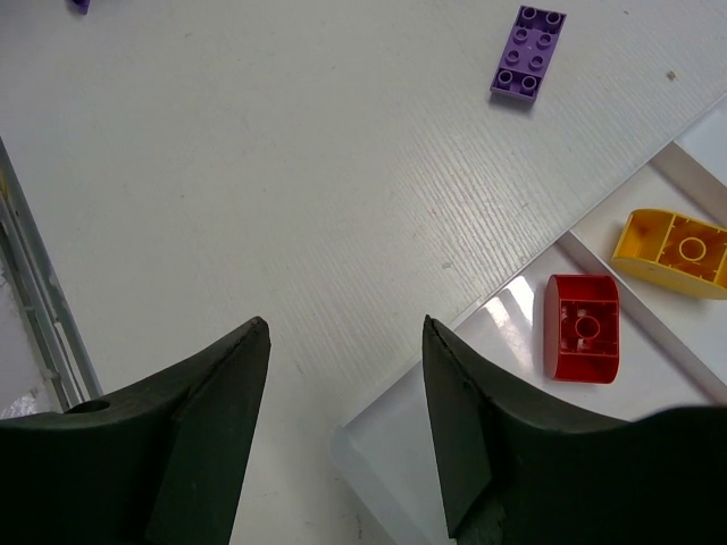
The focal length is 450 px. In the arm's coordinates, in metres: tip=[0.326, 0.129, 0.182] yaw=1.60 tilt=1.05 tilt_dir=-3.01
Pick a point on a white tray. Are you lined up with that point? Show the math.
White tray: at (375, 455)
Going straight down, the gripper lands at: (398, 340)
Offset right in the picture ~ -0.016 m
Offset up in the picture ~ -0.080 m
Picture right, in the arm's axes = (cos(yaw), sin(yaw)) = (cos(1.60), sin(1.60)) = (-0.029, 1.000)
Picture up, in the arm's axes = (-sin(yaw), cos(yaw)) = (-1.000, -0.029)
Move = offset right * picture right + offset up * picture up = -0.016 * (-0.029, 1.000) + (-0.080) * (-1.000, -0.029) = (0.080, -0.014) m
Goal = tip + move = (0.326, 0.129) + (0.080, -0.014) = (0.406, 0.115) m
Distance to move = sqrt(0.080**2 + (-0.014)**2) = 0.081 m
Lined up (within 0.02 m)? 0.081 >= 0.02, so no
